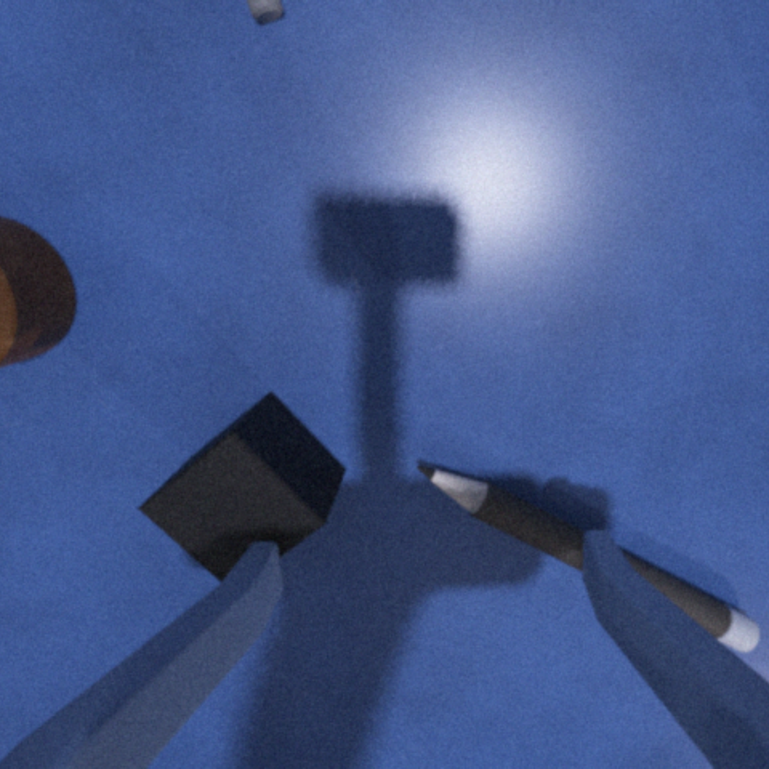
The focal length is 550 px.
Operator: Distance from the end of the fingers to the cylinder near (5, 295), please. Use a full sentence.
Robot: Distance from the claw tips to the cylinder near (5, 295) is estimated at 13.9 cm.
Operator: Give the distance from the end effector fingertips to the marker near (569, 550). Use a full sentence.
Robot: The Euclidean distance from the gripper fingertips to the marker near (569, 550) is 5.9 cm.
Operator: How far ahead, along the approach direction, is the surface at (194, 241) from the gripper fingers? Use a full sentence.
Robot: Projected onto the approach axis, the distance from the fingertips to the surface at (194, 241) comes to 4.1 cm.
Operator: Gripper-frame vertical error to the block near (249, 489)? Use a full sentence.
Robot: In the gripper's own frame, the block near (249, 489)'s up/down displacement from the approach line is 2.2 cm up.
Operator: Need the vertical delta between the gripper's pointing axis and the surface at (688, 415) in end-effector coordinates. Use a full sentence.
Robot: The up/down move of the end effector in its own frame that lines it up with the surface at (688, 415) is 2.9 cm up.
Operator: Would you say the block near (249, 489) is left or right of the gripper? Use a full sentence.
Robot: To bring the tool in line with the block near (249, 489), nudge it left.
